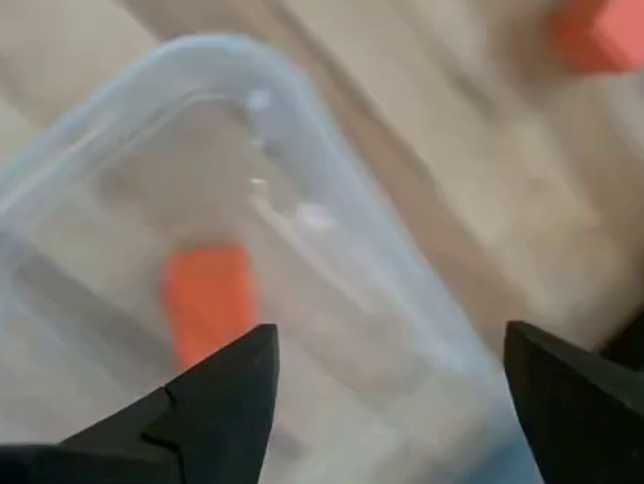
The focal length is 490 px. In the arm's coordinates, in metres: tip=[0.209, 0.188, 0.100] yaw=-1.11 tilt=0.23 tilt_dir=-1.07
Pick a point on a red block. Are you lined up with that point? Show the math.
Red block: at (616, 21)
Where the gripper would land: (316, 212)
Offset right in the picture ≈ 0.117 m
Offset up in the picture ≈ 0.077 m
Picture right, in the arm's axes = (cos(yaw), sin(yaw)) = (cos(-1.11), sin(-1.11)) = (0.445, -0.896)
Picture up, in the arm's axes = (-sin(yaw), cos(yaw)) = (0.896, 0.445)
Move = offset right × picture right + offset up × picture up = 0.117 × (0.445, -0.896) + 0.077 × (0.896, 0.445) = (0.121, -0.071) m
Goal = tip + move = (0.209, 0.188) + (0.121, -0.071) = (0.330, 0.117) m
Distance to move = √(0.121² + (-0.071)²) = 0.140 m
Lined up (within 0.02 m)? 0.140 ≥ 0.02, so no
